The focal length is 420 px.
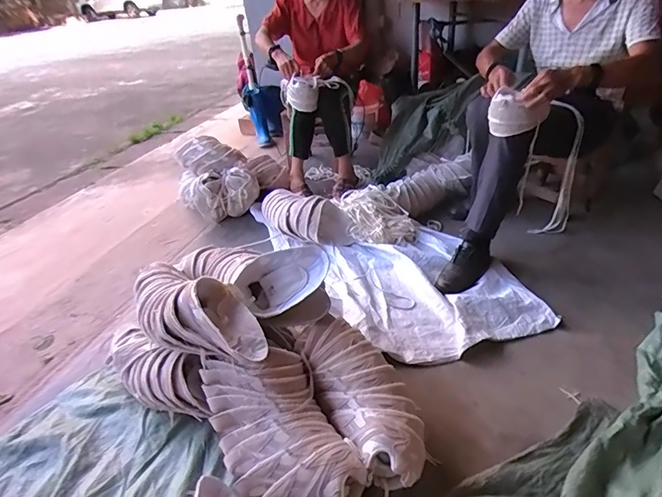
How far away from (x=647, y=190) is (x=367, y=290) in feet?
4.53

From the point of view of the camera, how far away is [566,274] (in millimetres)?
1425

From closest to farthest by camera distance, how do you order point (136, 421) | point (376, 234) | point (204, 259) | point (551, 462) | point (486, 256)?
point (551, 462), point (136, 421), point (204, 259), point (486, 256), point (376, 234)

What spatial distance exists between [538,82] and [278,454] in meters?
1.24

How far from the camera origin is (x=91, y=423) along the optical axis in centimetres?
103.9

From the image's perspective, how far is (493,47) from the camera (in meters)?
1.65

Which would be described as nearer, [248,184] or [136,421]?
[136,421]

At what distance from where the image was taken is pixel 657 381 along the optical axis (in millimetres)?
1005

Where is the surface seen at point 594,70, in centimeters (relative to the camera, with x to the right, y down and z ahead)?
(79.7, -53.7, 127.0)

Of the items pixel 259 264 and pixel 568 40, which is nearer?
pixel 259 264

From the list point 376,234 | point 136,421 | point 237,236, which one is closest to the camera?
point 136,421

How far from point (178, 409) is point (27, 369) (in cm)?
56.8

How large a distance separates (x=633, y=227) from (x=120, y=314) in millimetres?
2042

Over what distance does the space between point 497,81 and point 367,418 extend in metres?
1.20

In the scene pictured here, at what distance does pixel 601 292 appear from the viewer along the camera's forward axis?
4.360 ft

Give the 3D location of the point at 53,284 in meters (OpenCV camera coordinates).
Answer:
(-1.110, 0.144, 1.717)

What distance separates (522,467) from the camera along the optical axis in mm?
868

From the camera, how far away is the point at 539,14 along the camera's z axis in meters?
1.57

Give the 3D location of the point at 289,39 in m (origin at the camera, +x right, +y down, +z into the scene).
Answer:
(-0.221, -1.109, 2.263)

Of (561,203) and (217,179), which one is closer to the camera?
(561,203)

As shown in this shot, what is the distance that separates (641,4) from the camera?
1.32 meters

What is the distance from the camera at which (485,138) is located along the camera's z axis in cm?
144.0

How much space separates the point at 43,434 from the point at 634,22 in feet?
6.67
